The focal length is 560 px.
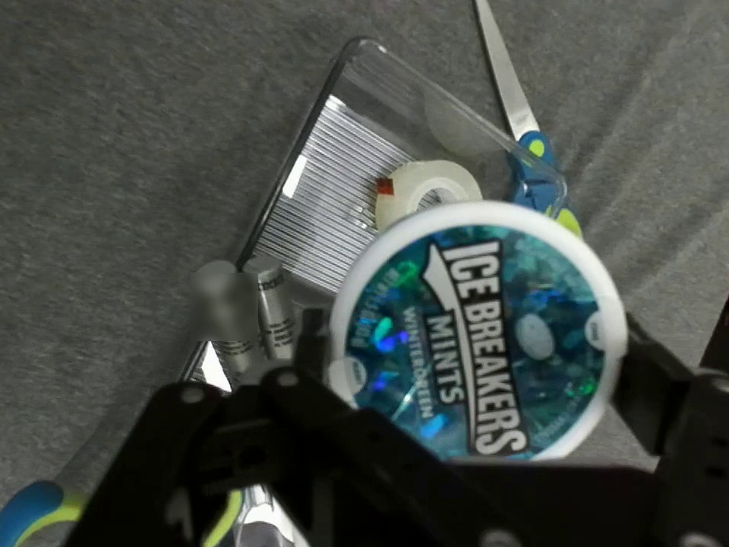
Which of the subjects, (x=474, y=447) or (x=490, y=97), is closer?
(x=474, y=447)

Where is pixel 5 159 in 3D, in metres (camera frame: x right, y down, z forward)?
(-0.143, -0.046, 0.224)

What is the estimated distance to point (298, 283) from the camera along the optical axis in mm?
279

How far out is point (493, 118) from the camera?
312 millimetres

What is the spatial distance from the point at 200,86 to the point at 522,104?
174 mm

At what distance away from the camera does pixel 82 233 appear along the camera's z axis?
0.785 ft

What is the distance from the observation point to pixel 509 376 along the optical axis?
5.70 inches

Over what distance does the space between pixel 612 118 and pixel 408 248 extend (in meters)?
0.266

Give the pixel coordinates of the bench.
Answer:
(71,190)

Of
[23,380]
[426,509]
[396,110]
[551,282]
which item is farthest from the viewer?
[396,110]

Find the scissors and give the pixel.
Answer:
(521,114)

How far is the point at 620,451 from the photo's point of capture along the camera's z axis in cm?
40.7

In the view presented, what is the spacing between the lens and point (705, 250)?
1.325 ft

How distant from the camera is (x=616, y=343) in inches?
5.68

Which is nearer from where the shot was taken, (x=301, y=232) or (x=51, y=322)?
(x=51, y=322)

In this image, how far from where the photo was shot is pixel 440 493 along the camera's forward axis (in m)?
0.079

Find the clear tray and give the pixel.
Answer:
[321,206]

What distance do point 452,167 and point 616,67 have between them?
0.152 metres

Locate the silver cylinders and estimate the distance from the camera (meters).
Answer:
[273,304], 0.199 meters

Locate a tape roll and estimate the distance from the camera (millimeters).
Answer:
[412,186], 269 millimeters

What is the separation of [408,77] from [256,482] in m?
0.227

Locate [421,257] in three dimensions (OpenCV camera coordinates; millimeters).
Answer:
(14, -4, 141)
